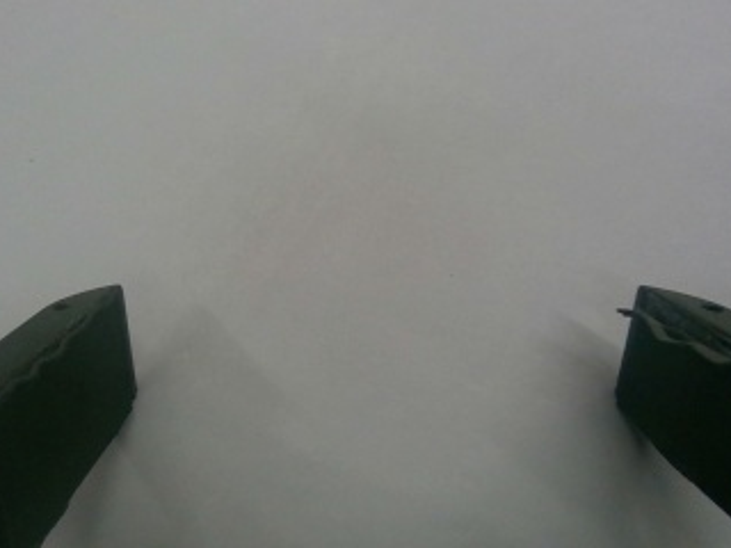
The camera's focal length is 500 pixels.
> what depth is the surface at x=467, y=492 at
8.9cm
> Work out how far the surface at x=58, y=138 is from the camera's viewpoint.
11.7cm
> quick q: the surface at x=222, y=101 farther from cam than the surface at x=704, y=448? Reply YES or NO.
YES
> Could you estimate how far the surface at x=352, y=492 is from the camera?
8.8cm
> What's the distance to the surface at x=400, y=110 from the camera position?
12.7cm
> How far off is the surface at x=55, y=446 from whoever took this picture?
5.9cm
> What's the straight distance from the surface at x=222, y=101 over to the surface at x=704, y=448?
12.1cm
